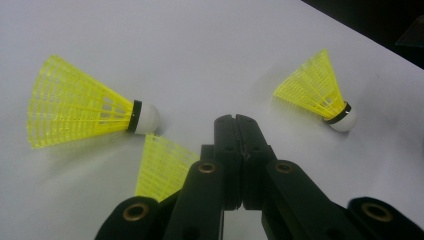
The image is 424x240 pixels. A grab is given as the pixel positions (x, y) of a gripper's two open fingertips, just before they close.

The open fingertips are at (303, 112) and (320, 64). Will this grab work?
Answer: Yes

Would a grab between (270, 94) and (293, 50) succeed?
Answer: No

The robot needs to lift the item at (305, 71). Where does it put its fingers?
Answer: [[303, 112], [304, 56]]

